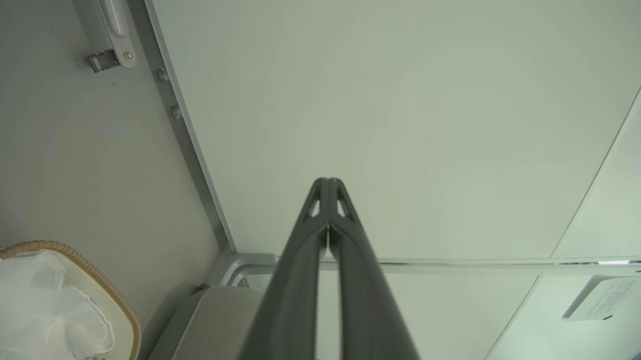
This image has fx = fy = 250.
need distance the pale partition panel at (400, 125) to the surface at (210, 263)
A rough figure will do. roughly 73 centimetres
What is the depth value of the pale partition panel at (400, 125)? A rough figure will do. roughly 57 centimetres
How far does the surface at (122, 20) lie from the point of view of this shot? A rough figure will do. roughly 41 centimetres
What is the range offset of the surface at (443, 346) behind the surface at (412, 282)? A rough figure will do. roughly 21 centimetres
